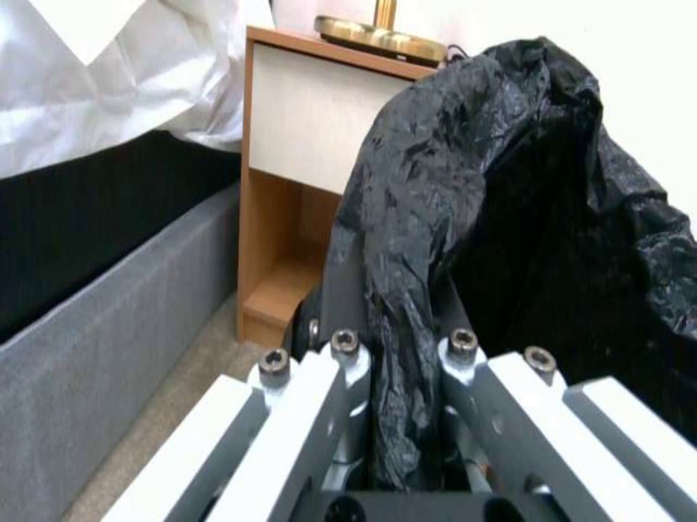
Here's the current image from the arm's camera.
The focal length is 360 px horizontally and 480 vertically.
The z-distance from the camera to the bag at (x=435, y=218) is 109 mm.
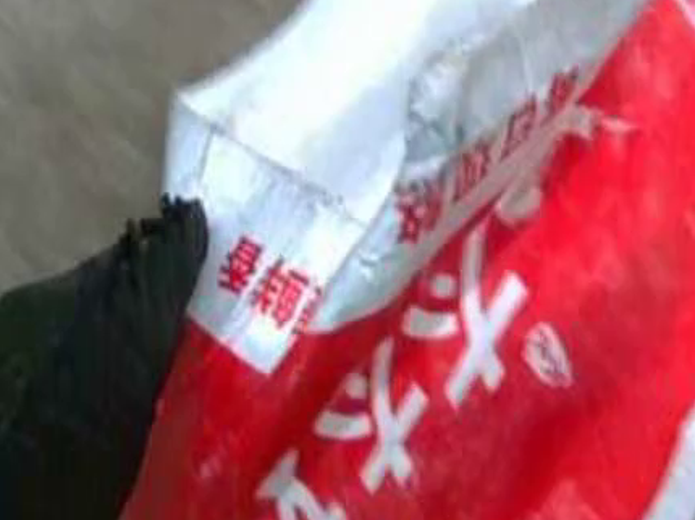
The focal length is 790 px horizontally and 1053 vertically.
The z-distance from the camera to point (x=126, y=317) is 107 mm.
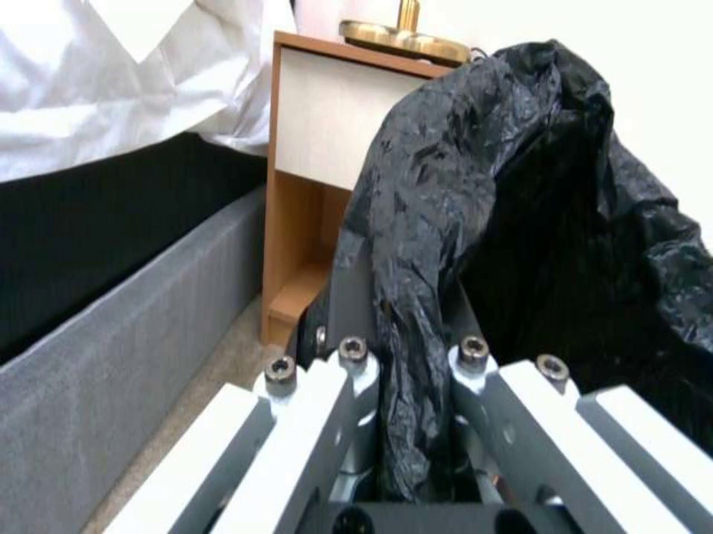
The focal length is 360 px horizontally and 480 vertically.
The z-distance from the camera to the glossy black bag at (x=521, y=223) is 187 mm.
